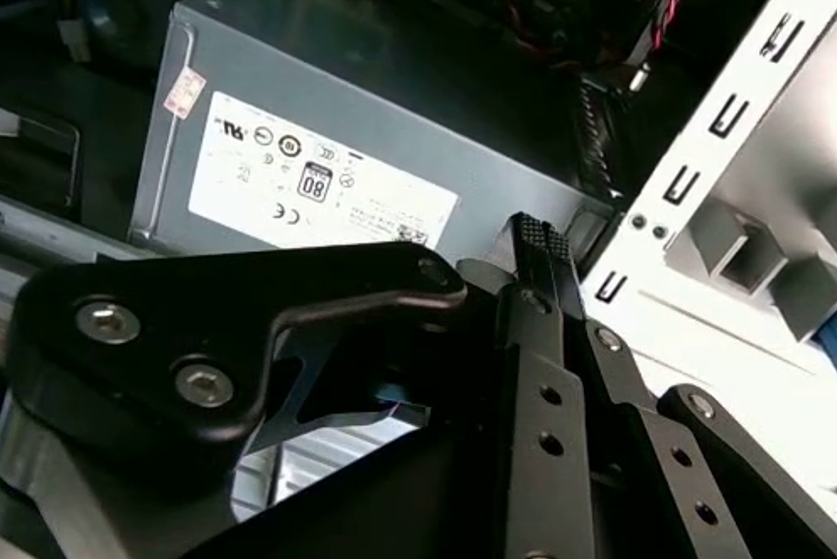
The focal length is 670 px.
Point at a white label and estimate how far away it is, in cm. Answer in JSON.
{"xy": [274, 179], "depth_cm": 20.7}
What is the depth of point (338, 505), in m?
0.071
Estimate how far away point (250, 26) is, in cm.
19.2
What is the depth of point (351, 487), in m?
0.075
